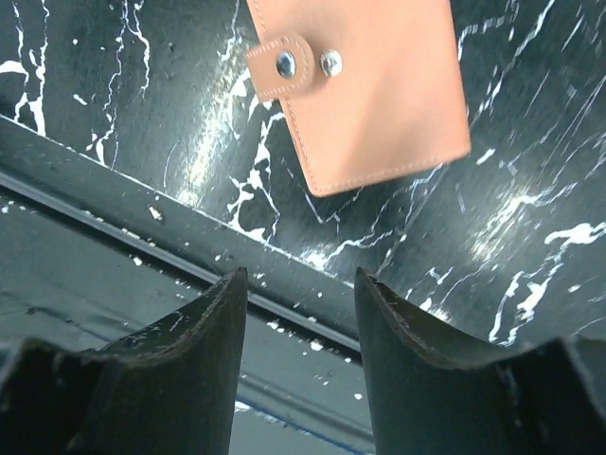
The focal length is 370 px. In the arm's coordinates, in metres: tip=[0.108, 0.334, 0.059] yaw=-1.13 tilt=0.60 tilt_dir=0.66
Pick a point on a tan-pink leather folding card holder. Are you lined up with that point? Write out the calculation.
Tan-pink leather folding card holder: pixel (363, 73)
Where the gripper would land if it went straight down: (317, 241)
Offset right in the image: about 0.022 m
Offset up in the image: about 0.079 m
Image right, in the arm's axes = (cos(yaw), sin(yaw)) = (cos(-1.13), sin(-1.13)) = (0.427, -0.904)
Image up, in the arm's axes = (-sin(yaw), cos(yaw)) = (0.904, 0.427)
Move = offset right * image right + offset up * image up = 0.022 * (0.427, -0.904) + 0.079 * (0.904, 0.427) = (0.081, 0.014) m
New position = tip + move = (0.108, 0.334) + (0.081, 0.014) = (0.189, 0.348) m
Length of the move = sqrt(0.081^2 + 0.014^2) = 0.082 m
Lined up (within 0.02 m)? 0.082 >= 0.02, so no
